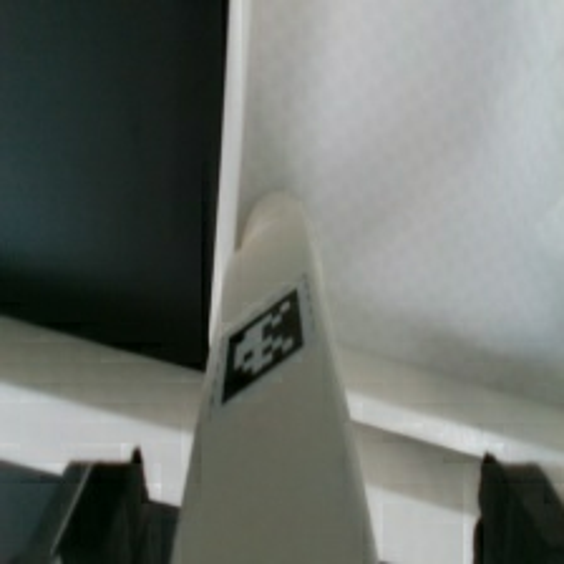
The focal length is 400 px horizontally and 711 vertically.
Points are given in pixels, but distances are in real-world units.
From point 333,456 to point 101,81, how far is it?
14.0 cm

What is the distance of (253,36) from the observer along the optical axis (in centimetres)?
15.7

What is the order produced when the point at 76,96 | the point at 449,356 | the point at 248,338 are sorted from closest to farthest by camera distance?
the point at 248,338
the point at 76,96
the point at 449,356

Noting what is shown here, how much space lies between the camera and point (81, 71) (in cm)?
16.0

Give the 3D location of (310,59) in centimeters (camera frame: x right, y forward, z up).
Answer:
(1.0, 16.0, 4.9)

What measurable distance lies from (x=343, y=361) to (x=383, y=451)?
0.03 meters

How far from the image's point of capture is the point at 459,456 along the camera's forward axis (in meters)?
0.19

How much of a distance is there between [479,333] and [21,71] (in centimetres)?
20.7

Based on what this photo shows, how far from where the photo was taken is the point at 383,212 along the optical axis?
0.568 feet

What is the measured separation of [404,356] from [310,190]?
0.06m

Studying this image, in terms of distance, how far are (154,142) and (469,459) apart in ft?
0.55

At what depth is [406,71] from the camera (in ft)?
0.53

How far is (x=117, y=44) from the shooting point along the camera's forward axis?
0.16 metres

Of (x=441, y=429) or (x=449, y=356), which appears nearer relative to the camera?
(x=441, y=429)

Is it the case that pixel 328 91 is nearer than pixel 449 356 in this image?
Yes

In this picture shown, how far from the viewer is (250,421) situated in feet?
0.26

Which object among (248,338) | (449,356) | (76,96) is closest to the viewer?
(248,338)

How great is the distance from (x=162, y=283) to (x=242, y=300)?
0.07 metres

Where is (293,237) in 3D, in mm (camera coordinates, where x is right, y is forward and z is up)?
(2, 135, 8)

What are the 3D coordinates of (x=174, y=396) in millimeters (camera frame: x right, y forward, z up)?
(-48, 174, -29)

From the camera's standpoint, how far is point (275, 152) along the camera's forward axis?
167mm

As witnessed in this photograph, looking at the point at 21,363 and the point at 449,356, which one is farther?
the point at 449,356

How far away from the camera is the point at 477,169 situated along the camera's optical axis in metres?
0.17
